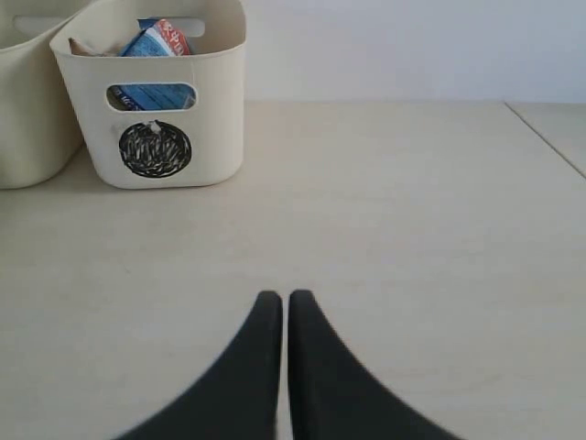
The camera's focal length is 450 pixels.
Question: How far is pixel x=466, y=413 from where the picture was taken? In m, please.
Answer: Approximately 0.28 metres

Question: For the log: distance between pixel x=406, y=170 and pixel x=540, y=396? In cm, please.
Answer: Approximately 28 centimetres

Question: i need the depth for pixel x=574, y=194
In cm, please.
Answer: Approximately 48 centimetres

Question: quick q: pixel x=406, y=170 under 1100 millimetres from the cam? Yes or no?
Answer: Yes

